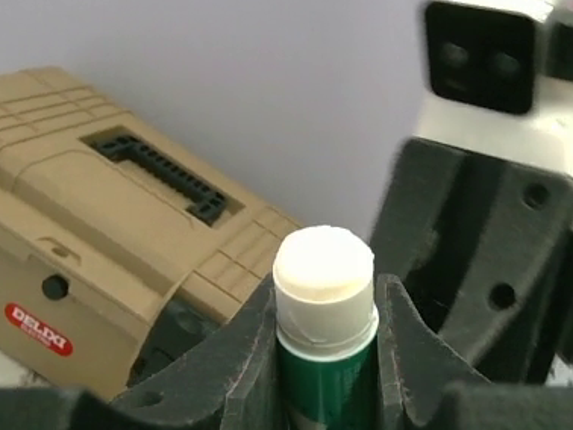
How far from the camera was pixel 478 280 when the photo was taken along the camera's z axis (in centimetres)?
16.7

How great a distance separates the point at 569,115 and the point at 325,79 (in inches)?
21.80

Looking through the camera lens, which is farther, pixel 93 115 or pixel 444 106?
pixel 93 115

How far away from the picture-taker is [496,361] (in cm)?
17.9

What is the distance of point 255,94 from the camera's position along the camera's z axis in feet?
2.45

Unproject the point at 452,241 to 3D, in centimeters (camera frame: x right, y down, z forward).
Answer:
(5.5, 0.9, 19.4)

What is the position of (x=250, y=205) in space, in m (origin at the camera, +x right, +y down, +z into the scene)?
(-0.039, -0.011, 0.681)

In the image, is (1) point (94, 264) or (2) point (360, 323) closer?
(2) point (360, 323)

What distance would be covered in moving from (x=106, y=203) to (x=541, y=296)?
465 millimetres

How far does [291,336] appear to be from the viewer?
10.4cm

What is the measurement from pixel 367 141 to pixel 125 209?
312 mm

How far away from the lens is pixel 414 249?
0.591ft

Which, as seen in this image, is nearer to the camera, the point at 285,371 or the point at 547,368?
the point at 285,371

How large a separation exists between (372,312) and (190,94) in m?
0.70

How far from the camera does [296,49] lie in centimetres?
71.2

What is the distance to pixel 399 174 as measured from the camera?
19.3 cm

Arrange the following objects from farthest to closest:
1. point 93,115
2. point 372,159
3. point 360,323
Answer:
point 372,159
point 93,115
point 360,323

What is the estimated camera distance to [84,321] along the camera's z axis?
22.87 inches

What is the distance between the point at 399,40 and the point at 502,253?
1.828ft

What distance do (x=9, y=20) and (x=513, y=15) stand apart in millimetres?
766

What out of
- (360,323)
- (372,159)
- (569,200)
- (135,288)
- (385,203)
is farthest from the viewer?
(372,159)

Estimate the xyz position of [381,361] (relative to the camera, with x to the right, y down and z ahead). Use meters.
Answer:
(0.015, 0.022, 0.090)

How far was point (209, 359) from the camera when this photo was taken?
9.3cm
